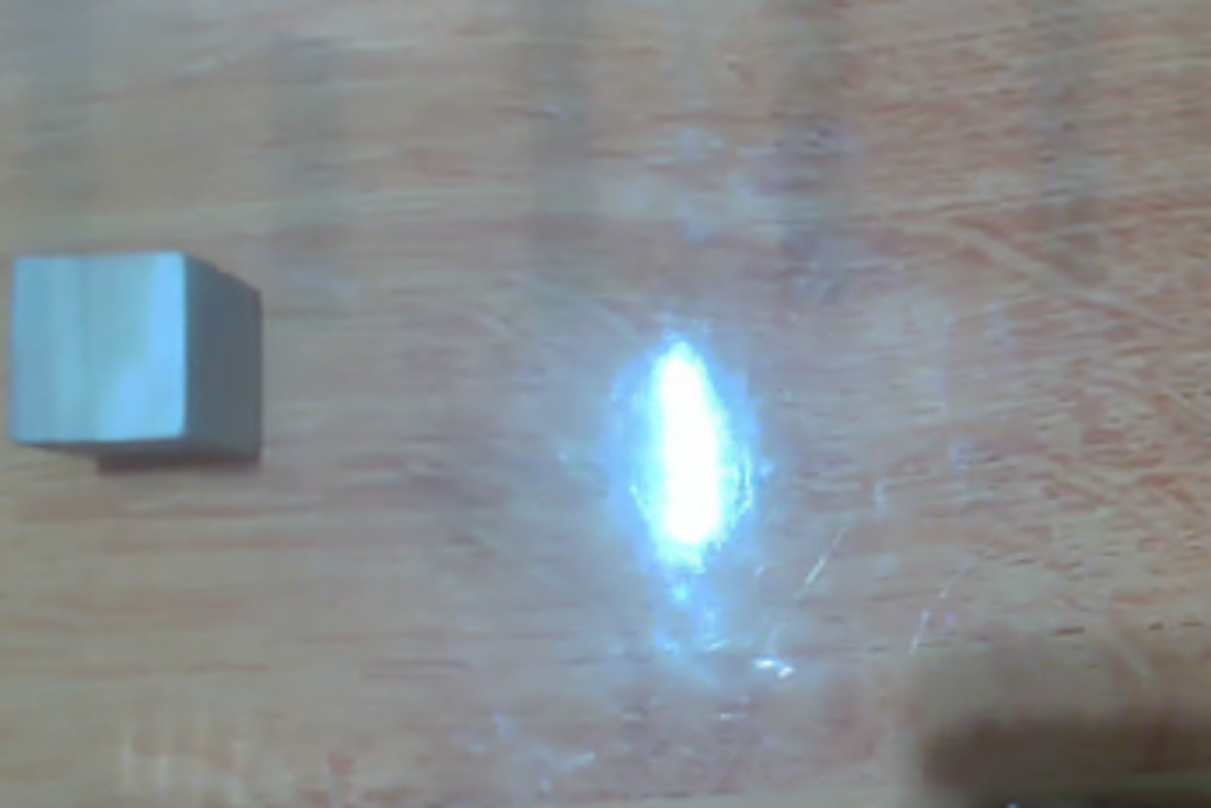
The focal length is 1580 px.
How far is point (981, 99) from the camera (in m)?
0.283
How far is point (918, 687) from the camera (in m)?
0.275
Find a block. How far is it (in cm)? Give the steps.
Pixel: (134, 320)
Endpoints: (12, 356), (260, 356)
Apparent size = 260 − 12 = 248 px
Physical size ≈ 3.9 cm
Depth = focal length × physical size ÷ apparent size = 1580 × 3.9 ÷ 248 = 24.8 cm
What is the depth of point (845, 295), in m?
0.280
